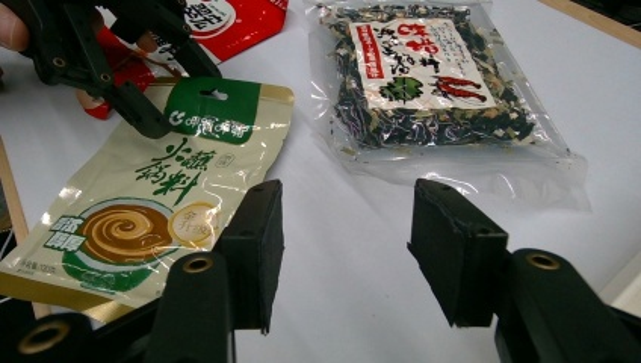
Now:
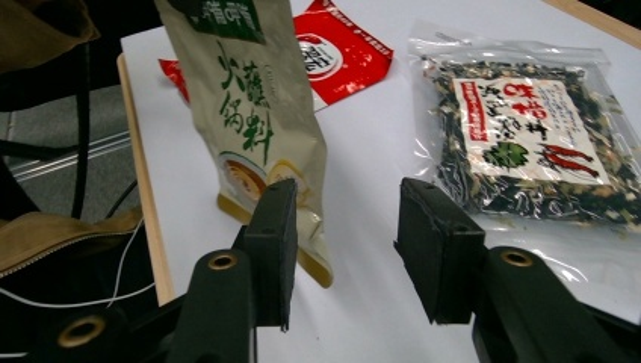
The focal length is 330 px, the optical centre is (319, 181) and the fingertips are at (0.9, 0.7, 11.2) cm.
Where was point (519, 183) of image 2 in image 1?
[415, 114]
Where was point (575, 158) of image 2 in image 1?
[465, 86]
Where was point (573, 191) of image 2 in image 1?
[465, 116]
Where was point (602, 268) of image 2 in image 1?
[490, 180]
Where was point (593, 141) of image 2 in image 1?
[480, 70]
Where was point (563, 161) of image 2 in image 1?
[454, 89]
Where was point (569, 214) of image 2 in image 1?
[462, 137]
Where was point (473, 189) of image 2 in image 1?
[372, 124]
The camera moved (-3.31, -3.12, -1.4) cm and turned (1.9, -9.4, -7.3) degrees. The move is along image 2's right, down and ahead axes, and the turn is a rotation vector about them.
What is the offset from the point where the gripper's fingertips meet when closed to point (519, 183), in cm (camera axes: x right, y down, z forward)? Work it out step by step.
Same point in image 1: (415, 114)
Lens distortion: small
With the camera's turn undone = (415, 114) rotated by (-1.9, 9.4, 7.3) degrees = (484, 138)
Shift in y = 138 - 183 = -45 px
Pixels from centre = 138 - 181 = -43 px
Depth = (focal length × move down - pixels from centre × move ahead) / shift = (330 × (-3.12) - (-43) × (-1.4)) / (-45) = (-1029.6 - 60.2) / (-45) = -1089.8 / (-45) = 24.2 cm
Right of the camera = (x - centre x) × depth / focal length = (519 - 319) × 24.2 / 330 = 14.7 cm
Down from the camera = (y - centre y) × depth / focal length = (183 - 181) × 24.2 / 330 = 0.1 cm
Offset = (right, down, depth) - fingertips = (14.7, 0.1, 24.2) - (0.9, 0.7, 11.2) = (13.8, -0.6, 13.0) cm
Would the fingertips close on that exact spot? no
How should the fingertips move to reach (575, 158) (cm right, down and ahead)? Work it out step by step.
Same point in image 1: (465, 86)
Lens distortion: small
With the camera's turn undone = (465, 86) rotated by (-1.9, 9.4, 7.3) degrees = (545, 114)
Shift in y = 114 - 158 = -44 px
Pixels from centre = 114 - 181 = -67 px
Depth = (focal length × move down - pixels from centre × move ahead) / shift = (330 × (-3.12) - (-67) × (-1.4)) / (-44) = (-1029.6 - 93.8) / (-44) = -1123.4 / (-44) = 25.5 cm
Right of the camera ≈ 20.0 cm
Down from the camera ≈ -1.8 cm
Offset = (right, down, depth) - fingertips = (20.0, -1.8, 25.5) - (0.9, 0.7, 11.2) = (19.1, -2.5, 14.3) cm
Would the fingertips close on that exact spot? no
